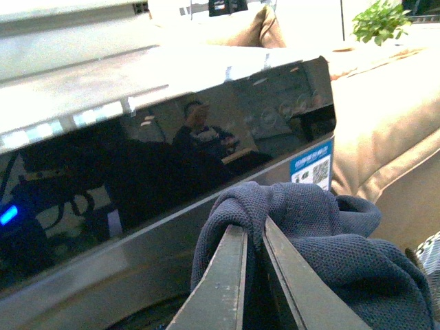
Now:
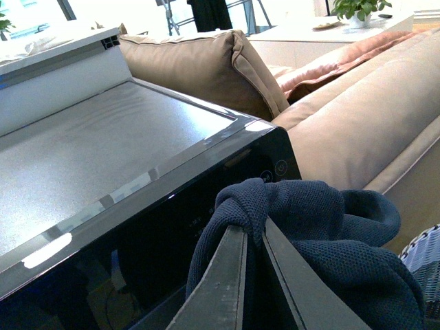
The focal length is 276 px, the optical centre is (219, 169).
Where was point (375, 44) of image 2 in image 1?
[396, 53]
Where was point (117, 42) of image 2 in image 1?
[147, 10]
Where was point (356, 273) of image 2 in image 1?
on the gripper
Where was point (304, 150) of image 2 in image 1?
hidden
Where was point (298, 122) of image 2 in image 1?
hidden
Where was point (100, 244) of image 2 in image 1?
[129, 120]
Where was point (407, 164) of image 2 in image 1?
[433, 148]
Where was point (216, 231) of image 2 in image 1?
on the gripper
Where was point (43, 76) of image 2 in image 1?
[71, 28]
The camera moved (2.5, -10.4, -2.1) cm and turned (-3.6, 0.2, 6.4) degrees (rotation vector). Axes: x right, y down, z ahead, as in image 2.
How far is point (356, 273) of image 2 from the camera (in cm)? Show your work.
Match in image 1: it moves with the camera, so can't triangulate
Estimated depth ≈ 8.4 cm
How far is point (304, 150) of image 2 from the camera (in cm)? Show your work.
Match in image 1: hidden, so can't triangulate
Estimated depth ≈ 48.0 cm
